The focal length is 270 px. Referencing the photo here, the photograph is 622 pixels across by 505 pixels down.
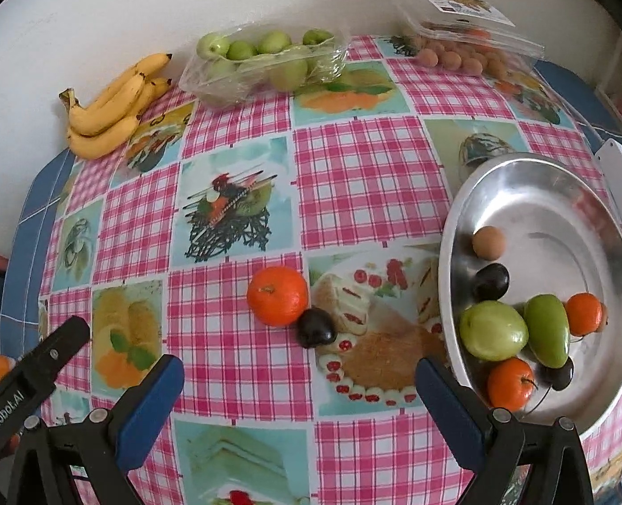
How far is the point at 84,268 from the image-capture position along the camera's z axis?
0.250 m

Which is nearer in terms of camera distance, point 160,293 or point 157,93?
point 160,293

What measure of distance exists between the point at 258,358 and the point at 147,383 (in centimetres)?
11.8

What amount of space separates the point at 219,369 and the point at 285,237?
115 mm

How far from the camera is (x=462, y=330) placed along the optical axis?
5.81 inches

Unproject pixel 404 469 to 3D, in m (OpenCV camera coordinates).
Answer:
(0.069, 0.149, 0.138)

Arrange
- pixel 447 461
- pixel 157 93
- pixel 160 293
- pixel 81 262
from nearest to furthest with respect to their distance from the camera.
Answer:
pixel 447 461 < pixel 160 293 < pixel 81 262 < pixel 157 93

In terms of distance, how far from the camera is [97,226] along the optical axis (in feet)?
0.871

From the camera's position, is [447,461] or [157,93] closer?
[447,461]

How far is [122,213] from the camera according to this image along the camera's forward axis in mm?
260

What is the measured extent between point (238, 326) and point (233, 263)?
50 mm

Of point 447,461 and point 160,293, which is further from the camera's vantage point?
point 160,293

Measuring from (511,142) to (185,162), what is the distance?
34.1 cm

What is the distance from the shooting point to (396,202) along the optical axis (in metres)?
0.206

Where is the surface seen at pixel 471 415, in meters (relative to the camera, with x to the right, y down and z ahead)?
(0.050, 0.047, 0.061)

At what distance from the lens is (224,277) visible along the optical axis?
0.689ft

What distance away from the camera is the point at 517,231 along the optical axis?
17.9 centimetres

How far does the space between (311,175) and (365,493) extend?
0.838ft

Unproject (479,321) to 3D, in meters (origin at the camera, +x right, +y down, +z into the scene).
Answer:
(0.102, 0.039, 0.137)

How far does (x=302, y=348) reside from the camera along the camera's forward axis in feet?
0.599

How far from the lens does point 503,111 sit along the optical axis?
21.7 centimetres

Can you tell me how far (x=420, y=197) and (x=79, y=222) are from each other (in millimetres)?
413

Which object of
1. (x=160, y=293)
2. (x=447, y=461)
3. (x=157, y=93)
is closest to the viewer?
(x=447, y=461)
